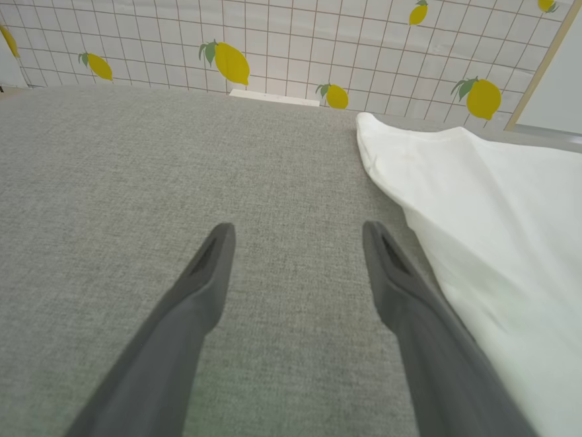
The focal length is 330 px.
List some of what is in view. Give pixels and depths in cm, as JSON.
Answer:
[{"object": "garment", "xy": [558, 248], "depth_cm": 16.9}, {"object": "lemon-patterned tiled wall", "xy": [260, 29], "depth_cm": 67.0}]

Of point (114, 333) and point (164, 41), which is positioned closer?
point (114, 333)

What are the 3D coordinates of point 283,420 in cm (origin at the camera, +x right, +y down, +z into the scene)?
(-0.3, 6.6, 10.8)

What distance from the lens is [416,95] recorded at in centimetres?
72.9

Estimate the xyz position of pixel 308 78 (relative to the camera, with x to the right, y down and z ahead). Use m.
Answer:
(0.039, -0.319, 0.729)

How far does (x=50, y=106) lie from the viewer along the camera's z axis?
0.262 meters

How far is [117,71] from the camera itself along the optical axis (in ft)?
2.504

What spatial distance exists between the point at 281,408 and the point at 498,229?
143 mm

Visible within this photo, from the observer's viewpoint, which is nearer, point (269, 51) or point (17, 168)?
point (17, 168)

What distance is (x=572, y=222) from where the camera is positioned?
184mm

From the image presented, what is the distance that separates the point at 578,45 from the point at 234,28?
2.699 feet

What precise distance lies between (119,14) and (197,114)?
0.622 meters

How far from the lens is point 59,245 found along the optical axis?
15.1 centimetres

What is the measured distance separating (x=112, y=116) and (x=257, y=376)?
0.752ft

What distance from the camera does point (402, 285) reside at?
0.083 m

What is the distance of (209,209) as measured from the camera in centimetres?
17.5

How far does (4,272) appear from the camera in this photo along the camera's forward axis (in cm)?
13.9

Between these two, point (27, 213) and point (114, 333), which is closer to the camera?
point (114, 333)
